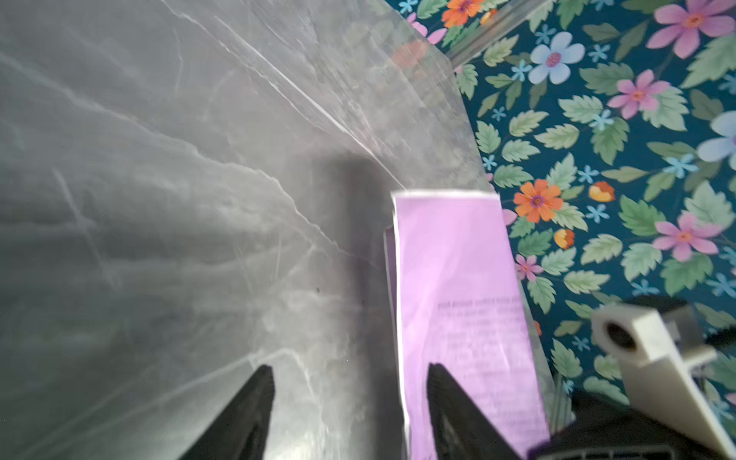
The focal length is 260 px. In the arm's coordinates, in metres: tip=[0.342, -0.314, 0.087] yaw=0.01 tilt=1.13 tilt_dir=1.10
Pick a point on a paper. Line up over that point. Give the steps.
Paper: at (461, 323)
Going straight down, the gripper lands at: (262, 373)
Offset right in the picture ≈ 0.105 m
Offset up in the picture ≈ 0.028 m
Picture right, in the arm's axes = (cos(yaw), sin(yaw)) = (cos(0.01), sin(0.01)) = (1.000, 0.010)
Picture up, in the arm's axes = (-sin(yaw), cos(yaw)) = (-0.010, 1.000)
Move = offset right · picture right + offset up · picture up = 0.105 · (1.000, 0.010) + 0.028 · (-0.010, 1.000) = (0.105, 0.029) m
New position = tip + move = (0.342, -0.314) + (0.105, 0.029) = (0.447, -0.285) m
Length of the move = √(0.105² + 0.029²) = 0.109 m
Already lined up (within 0.02 m)? 0.109 ≥ 0.02, so no
